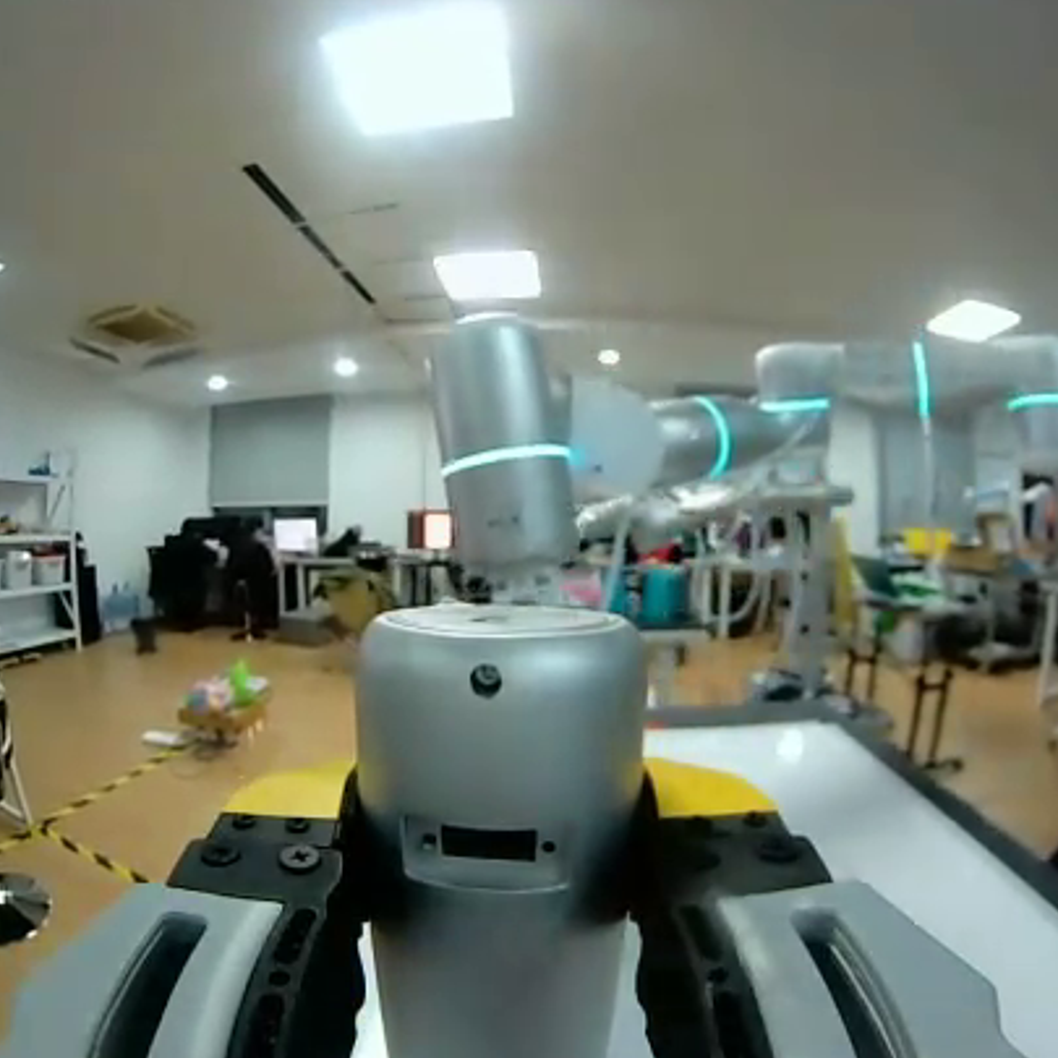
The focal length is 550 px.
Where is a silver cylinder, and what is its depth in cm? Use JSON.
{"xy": [500, 408], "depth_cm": 39.1}
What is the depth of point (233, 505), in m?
5.359
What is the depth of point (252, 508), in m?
5.346
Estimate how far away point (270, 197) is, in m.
2.105
